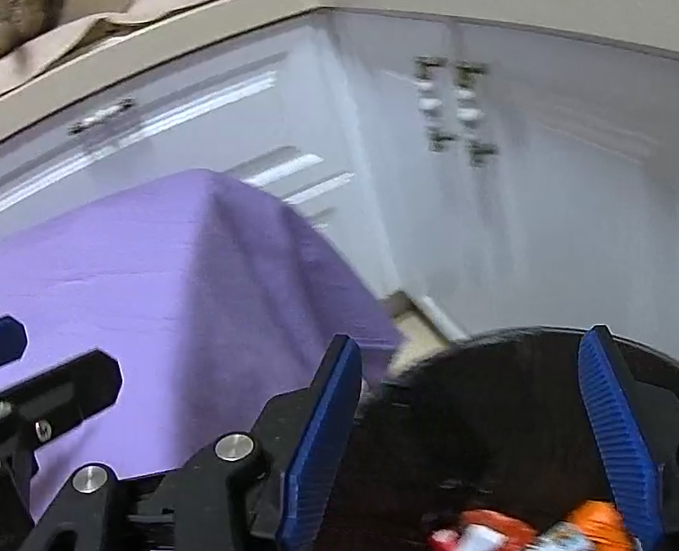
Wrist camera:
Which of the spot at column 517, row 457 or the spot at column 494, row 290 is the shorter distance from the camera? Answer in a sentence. Between the spot at column 494, row 290 and the spot at column 517, row 457, the nearer to the camera turns out to be the spot at column 517, row 457.
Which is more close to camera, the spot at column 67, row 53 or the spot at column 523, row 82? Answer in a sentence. Comparing the spot at column 67, row 53 and the spot at column 523, row 82, the smaller distance from the camera belongs to the spot at column 523, row 82.
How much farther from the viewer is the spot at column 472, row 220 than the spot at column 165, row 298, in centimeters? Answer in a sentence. Relative to the spot at column 165, row 298, the spot at column 472, row 220 is further back by 36.2 centimetres.
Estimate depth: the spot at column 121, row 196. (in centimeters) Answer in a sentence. From the viewpoint of this photo, the spot at column 121, row 196 is 47.0 centimetres away.
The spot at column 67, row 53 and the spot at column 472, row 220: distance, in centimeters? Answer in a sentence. From the spot at column 67, row 53 to the spot at column 472, row 220 it is 71.5 centimetres.
